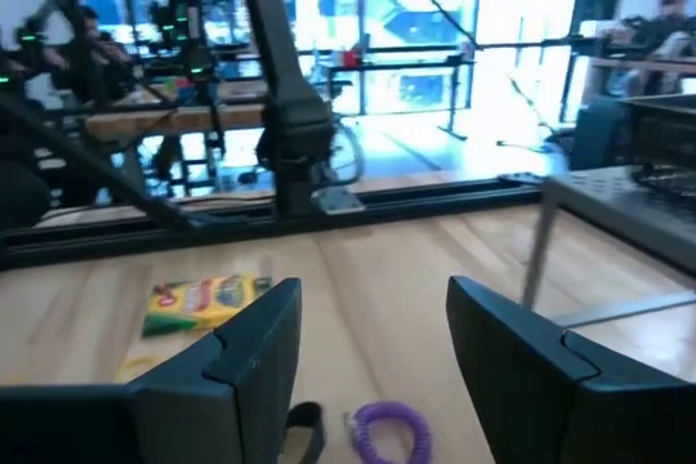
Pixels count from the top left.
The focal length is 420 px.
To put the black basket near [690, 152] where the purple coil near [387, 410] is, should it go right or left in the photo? left
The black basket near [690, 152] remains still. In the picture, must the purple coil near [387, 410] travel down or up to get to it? up
